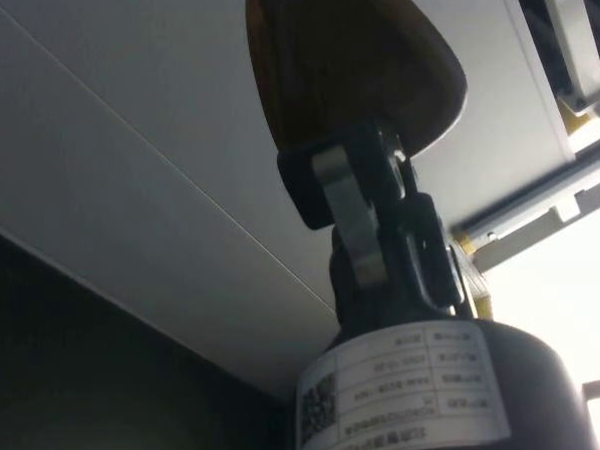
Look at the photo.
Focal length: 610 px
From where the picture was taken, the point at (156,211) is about 4.9 feet away.
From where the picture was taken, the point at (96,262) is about 5.2 feet away.
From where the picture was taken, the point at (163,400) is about 6.2 feet away.
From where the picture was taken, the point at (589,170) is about 6.0 feet away.
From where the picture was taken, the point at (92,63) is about 3.8 feet away.
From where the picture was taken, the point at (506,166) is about 5.6 feet away.
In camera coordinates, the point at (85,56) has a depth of 3.8 feet.
